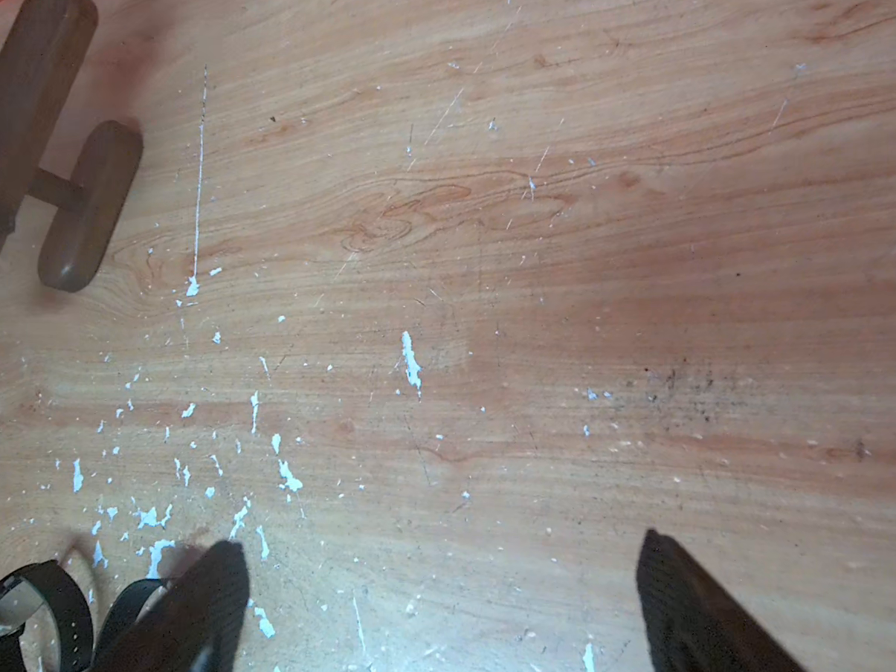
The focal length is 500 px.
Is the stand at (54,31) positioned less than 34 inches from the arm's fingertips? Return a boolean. true
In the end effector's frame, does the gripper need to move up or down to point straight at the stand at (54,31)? up
